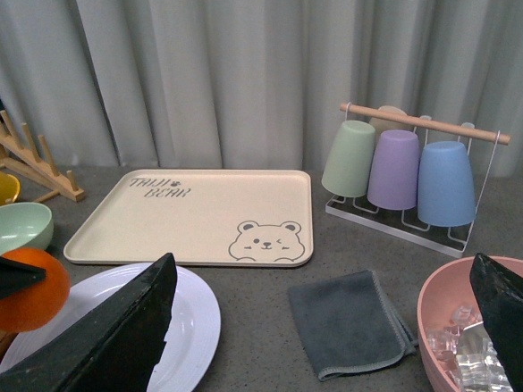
1. How far left/right must the TCP travel to sit in line with the plate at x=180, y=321 (meters)?
Left 0.135 meters.
2. whats the distance to the orange from the gripper fingers
Use meters.
~0.340 meters.
3. Measure how far the plate sits above or below the gripper's centerline in the wrist view. Use meters.
Down 0.286 meters.
